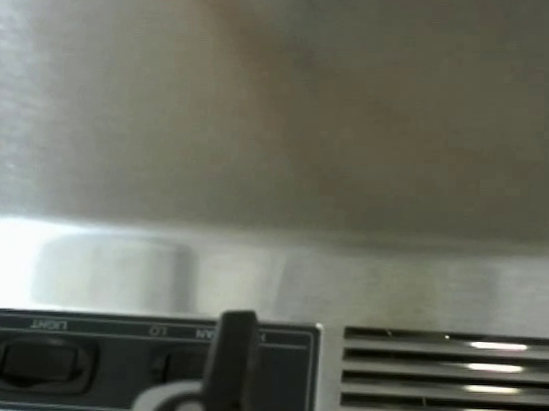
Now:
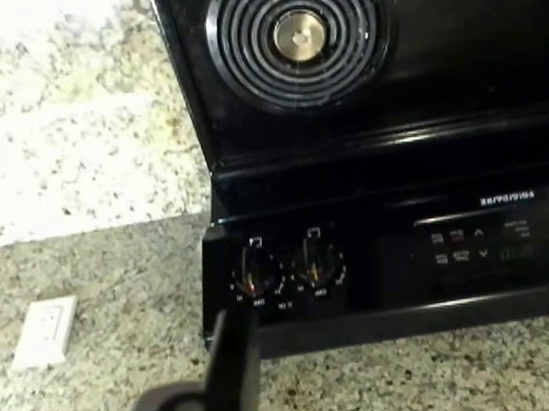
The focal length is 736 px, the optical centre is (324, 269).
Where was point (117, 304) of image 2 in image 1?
out of view
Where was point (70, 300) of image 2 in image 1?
out of view
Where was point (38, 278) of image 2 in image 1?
out of view
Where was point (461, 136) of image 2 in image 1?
out of view
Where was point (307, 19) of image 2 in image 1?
out of view
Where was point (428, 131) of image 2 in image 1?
out of view
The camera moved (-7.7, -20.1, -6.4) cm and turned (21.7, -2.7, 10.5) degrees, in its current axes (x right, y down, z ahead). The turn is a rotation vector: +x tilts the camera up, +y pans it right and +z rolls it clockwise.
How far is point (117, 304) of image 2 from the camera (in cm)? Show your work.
In image 1: out of view, so can't triangulate
Estimated depth ≈ 103.2 cm
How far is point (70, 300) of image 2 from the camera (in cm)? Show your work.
In image 1: out of view, so can't triangulate
Estimated depth ≈ 105.3 cm
